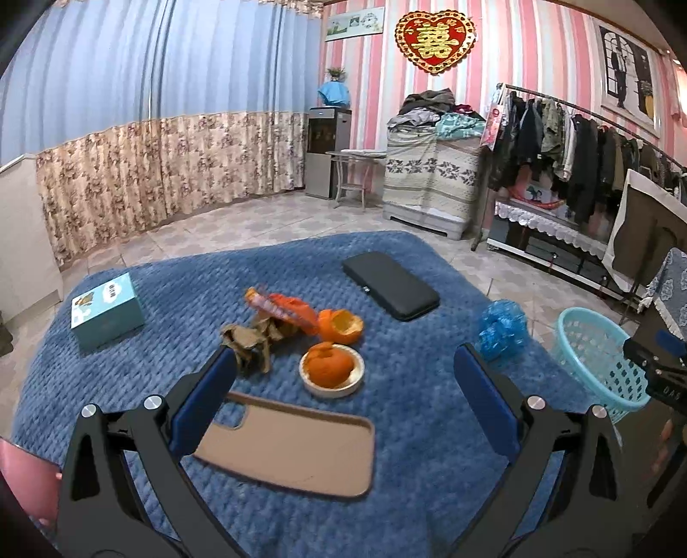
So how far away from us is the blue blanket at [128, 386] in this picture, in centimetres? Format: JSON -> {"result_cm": 19.6}
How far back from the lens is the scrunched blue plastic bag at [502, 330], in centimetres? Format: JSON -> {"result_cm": 26.0}
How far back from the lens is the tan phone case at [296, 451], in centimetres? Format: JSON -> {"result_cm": 17.9}
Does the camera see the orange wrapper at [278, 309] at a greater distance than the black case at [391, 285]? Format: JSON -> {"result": false}
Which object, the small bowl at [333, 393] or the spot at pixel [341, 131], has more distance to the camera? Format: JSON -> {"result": "spot at pixel [341, 131]"}
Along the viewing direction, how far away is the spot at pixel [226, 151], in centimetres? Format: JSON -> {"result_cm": 221.0}
